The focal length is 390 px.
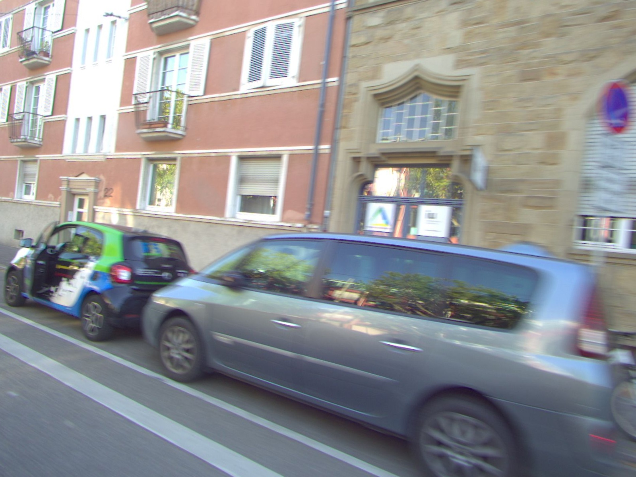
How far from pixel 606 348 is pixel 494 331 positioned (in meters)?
0.65

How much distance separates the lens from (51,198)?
46.5 feet

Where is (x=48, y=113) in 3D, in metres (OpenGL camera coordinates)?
(-10.23, 4.54, -14.48)

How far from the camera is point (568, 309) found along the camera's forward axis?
2.59 metres

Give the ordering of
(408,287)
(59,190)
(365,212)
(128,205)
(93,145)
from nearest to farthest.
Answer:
(408,287) < (365,212) < (128,205) < (93,145) < (59,190)

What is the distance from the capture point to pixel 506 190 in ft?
22.6

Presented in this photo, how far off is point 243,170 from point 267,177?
81 cm

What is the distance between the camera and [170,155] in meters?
11.0

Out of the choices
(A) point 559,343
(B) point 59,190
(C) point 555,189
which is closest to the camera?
(A) point 559,343

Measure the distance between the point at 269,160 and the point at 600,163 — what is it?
6835 millimetres

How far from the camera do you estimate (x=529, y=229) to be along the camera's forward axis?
263 inches

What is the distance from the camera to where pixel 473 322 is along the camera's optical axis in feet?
9.17

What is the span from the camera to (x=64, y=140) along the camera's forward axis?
14036 millimetres

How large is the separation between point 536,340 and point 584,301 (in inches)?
15.4

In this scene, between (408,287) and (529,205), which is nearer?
(408,287)

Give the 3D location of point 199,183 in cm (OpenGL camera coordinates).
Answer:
(-320, 141, -1043)

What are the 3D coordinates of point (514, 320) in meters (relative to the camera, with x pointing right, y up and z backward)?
(1.30, -0.53, -2.66)

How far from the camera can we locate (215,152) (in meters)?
10.2

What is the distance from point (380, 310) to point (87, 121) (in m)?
14.2

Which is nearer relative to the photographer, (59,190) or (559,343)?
(559,343)

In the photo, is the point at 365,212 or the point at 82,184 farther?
the point at 82,184

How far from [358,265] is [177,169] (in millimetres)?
9014

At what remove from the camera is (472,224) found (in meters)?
7.12
